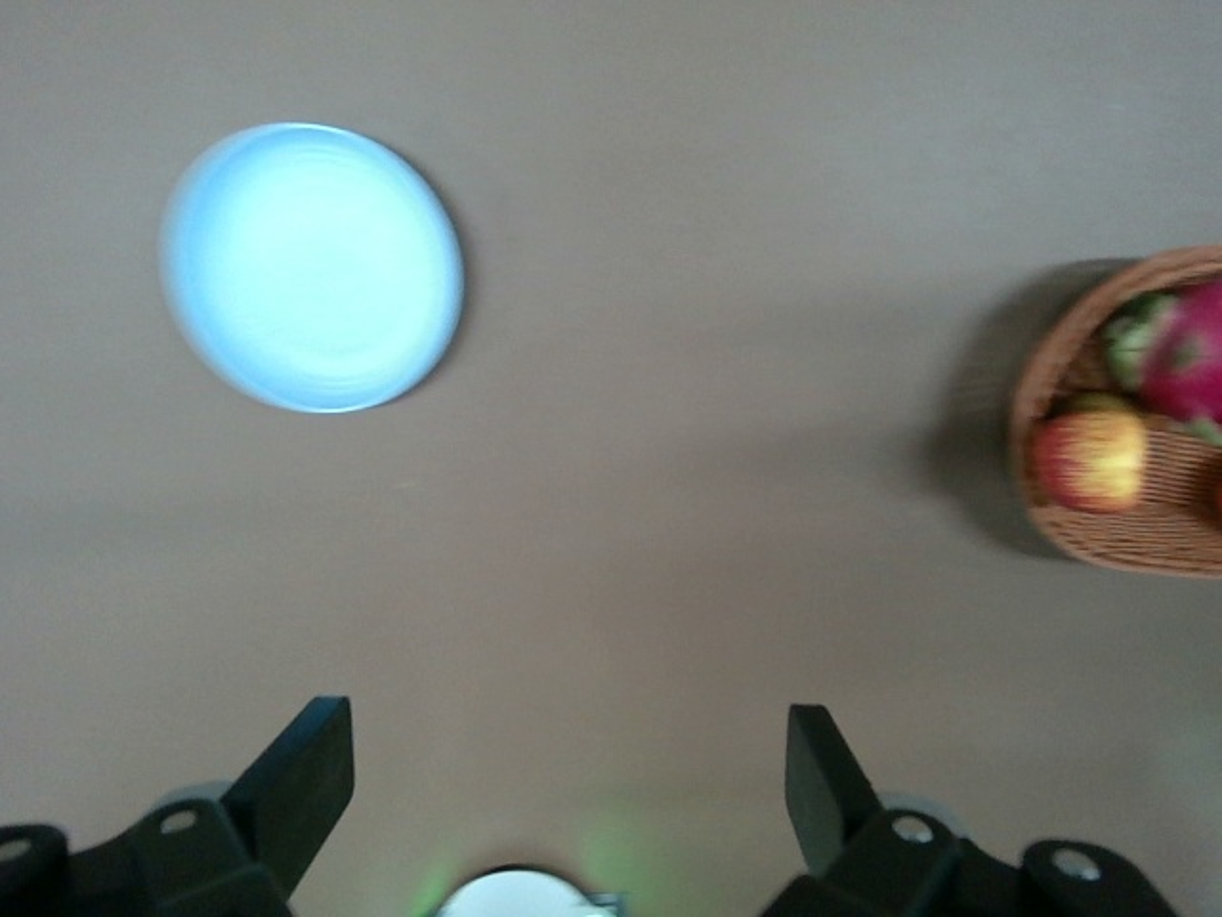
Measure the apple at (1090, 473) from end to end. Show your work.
Actual size ≈ 6.7 cm
Endpoints: (1090, 411), (1090, 511)
Size in the image = 511 − 411 = 100 px
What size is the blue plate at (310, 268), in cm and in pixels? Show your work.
Actual size ≈ 22.5 cm
Endpoints: (161, 268), (463, 268)
Size in the image = 463 − 161 = 302 px
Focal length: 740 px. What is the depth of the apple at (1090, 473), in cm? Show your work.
Depth = focal length × actual size / size in the image = 740 × 6.7 / 100 = 49.6 cm
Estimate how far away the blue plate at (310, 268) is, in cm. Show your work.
Depth = focal length × actual size / size in the image = 740 × 22.5 / 302 = 55.1 cm
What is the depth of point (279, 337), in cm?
55.1
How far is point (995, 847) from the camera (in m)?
0.717
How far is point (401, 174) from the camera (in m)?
0.518
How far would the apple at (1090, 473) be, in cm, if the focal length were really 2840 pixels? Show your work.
Depth = focal length × actual size / size in the image = 2840 × 6.7 / 100 = 190.3 cm
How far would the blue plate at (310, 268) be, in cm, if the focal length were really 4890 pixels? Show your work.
Depth = focal length × actual size / size in the image = 4890 × 22.5 / 302 = 364.3 cm
